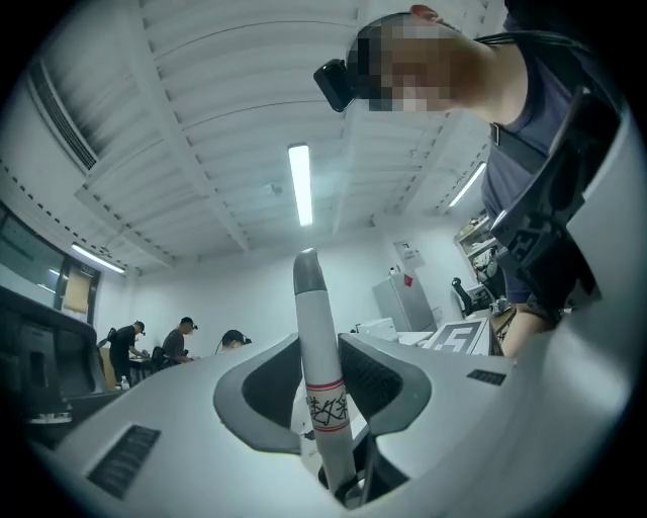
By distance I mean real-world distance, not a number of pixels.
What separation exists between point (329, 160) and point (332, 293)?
6.589 feet

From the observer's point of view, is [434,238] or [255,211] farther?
[434,238]

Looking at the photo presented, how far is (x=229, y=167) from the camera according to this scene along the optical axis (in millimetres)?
1496

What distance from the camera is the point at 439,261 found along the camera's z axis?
8.865ft

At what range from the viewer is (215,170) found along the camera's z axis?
4.791 ft

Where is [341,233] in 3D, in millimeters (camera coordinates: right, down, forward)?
(455, -413, 3051)

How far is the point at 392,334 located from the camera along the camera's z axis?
146.8cm

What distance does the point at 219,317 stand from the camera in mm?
2237

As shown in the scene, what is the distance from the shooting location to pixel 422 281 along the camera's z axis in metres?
2.456

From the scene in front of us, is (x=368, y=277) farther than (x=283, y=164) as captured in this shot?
Yes

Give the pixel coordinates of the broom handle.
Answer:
(315,333)

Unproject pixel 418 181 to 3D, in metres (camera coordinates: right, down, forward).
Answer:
(1.800, -1.305, 2.332)

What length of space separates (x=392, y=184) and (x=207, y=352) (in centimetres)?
433.4

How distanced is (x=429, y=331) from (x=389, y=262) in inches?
55.28

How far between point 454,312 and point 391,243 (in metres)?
1.845

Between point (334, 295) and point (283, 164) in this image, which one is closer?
point (283, 164)

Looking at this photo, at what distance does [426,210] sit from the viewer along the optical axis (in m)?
3.402

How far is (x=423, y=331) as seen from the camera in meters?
1.709
